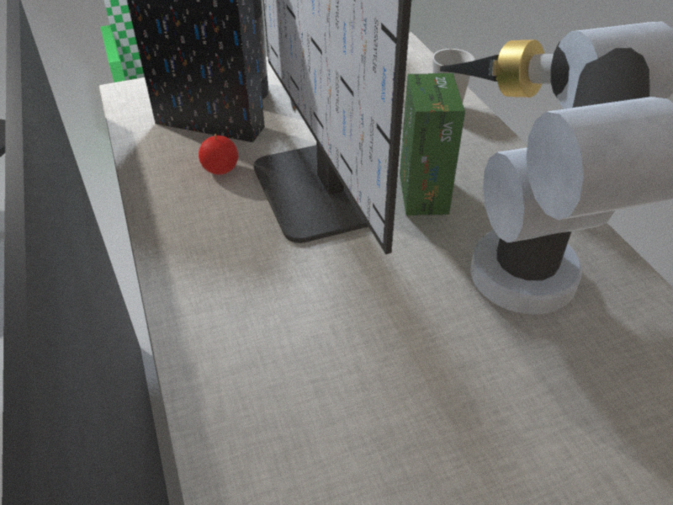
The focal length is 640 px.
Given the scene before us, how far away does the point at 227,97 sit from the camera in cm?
106.6

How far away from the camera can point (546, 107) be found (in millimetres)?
2722

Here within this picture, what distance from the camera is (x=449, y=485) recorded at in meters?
0.663

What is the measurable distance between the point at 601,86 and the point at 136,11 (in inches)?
27.84

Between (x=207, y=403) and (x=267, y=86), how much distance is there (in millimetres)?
695

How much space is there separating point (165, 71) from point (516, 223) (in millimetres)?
653

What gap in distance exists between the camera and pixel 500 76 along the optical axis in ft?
3.020

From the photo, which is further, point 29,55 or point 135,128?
point 135,128

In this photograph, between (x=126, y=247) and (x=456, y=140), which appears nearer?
(x=456, y=140)

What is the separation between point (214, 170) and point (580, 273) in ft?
1.864

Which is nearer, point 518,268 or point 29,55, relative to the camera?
point 518,268

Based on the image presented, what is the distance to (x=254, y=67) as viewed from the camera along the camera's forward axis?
1051 mm

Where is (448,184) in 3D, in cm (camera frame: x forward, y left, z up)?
(93.3, -16.4, 9.9)

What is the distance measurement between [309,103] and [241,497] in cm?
54.9

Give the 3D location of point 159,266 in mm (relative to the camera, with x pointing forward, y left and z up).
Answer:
(895, 248, -19)

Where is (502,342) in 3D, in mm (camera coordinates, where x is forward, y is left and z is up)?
(797, -207, -112)

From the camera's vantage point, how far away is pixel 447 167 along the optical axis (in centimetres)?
91.1

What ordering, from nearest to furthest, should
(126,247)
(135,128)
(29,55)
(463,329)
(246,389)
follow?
(246,389)
(463,329)
(29,55)
(135,128)
(126,247)

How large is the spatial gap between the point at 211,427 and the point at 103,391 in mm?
285

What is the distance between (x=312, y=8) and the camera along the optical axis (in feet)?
2.662

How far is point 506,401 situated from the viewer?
0.735 metres

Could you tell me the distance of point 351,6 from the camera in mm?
682

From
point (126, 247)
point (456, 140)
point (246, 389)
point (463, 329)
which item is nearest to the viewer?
point (246, 389)
